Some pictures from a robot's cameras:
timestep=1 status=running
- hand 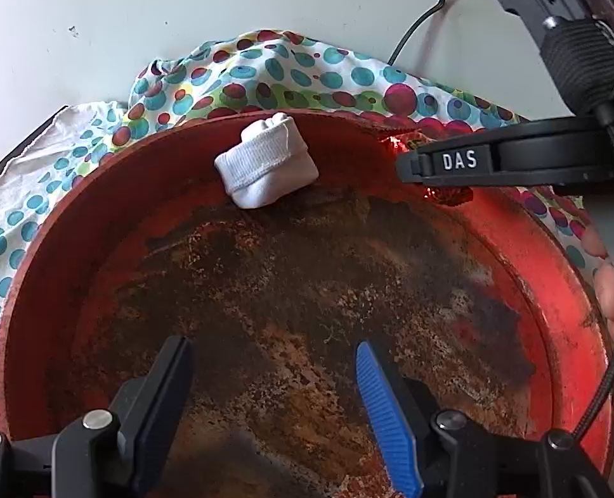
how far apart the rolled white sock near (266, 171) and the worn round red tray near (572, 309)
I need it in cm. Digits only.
21.5
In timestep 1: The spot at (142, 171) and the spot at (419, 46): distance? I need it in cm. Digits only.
32.9
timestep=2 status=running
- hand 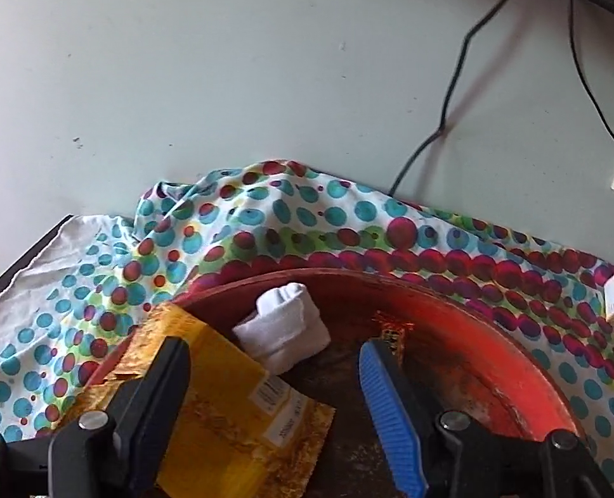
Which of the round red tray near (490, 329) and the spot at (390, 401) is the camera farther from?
round red tray near (490, 329)
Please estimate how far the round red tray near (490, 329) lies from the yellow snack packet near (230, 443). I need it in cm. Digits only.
20.6
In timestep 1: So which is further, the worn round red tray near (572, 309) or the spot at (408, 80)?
spot at (408, 80)
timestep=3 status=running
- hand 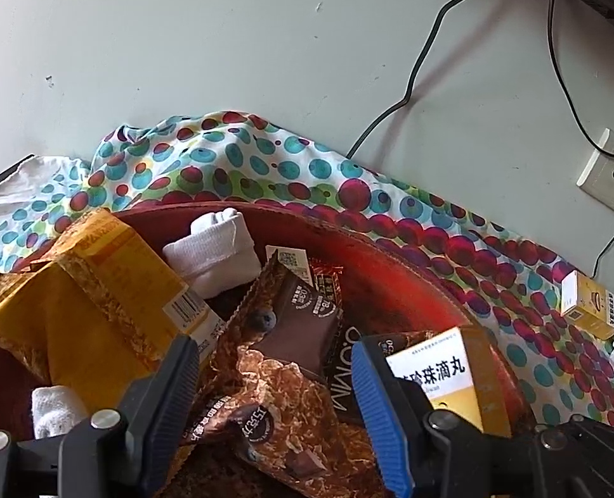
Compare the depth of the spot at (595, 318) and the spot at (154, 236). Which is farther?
spot at (595, 318)
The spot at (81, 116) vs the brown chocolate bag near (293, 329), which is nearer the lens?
brown chocolate bag near (293, 329)
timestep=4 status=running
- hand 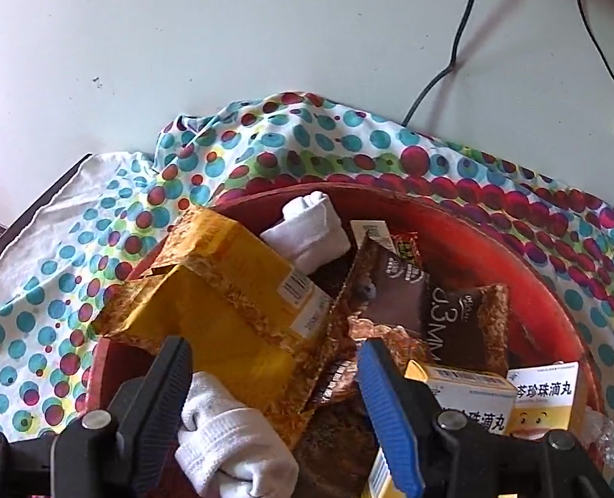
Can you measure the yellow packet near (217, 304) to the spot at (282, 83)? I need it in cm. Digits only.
34.7
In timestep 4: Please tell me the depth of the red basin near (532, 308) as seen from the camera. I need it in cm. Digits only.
27.7
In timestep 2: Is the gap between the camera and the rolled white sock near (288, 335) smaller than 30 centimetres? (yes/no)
yes
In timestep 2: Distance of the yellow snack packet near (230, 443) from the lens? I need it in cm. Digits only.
19.1
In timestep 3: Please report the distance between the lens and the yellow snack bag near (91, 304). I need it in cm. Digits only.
16.1
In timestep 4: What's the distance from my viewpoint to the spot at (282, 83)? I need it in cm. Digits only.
45.7
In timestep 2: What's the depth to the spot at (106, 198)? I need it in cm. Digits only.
55.7
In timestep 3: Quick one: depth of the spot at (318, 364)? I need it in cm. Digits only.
16.5
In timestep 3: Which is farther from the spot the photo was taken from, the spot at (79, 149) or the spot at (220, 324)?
spot at (79, 149)
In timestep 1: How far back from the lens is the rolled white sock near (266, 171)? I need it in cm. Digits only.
22.3
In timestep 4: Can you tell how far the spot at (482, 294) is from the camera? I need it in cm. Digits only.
23.8
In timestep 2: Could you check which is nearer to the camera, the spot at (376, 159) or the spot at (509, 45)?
spot at (509, 45)
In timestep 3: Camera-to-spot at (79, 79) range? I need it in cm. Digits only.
45.2
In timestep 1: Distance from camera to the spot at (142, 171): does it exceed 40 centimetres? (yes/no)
no
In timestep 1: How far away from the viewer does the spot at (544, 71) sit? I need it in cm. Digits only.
35.0
